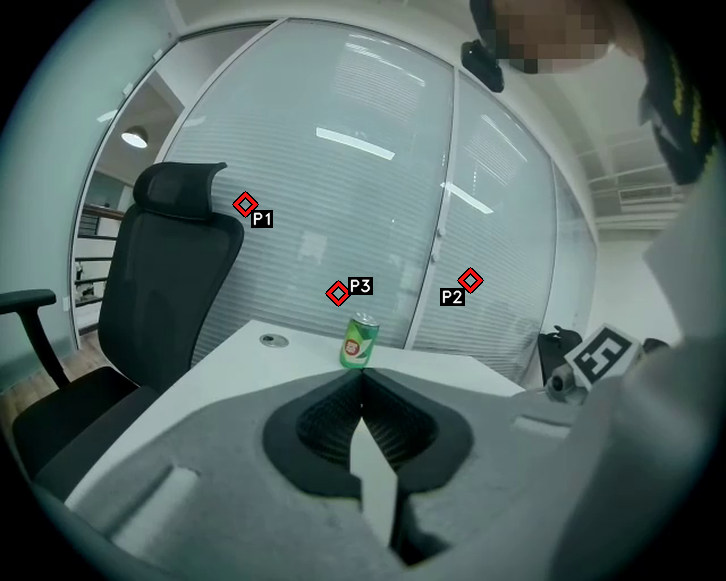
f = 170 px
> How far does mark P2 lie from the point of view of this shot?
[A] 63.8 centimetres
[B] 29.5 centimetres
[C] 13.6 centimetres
A
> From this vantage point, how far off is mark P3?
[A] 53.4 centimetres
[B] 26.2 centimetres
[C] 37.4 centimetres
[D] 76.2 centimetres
A
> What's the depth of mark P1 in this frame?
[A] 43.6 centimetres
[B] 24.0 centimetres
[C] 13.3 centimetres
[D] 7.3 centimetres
A
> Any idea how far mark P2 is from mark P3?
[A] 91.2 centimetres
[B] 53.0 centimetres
B
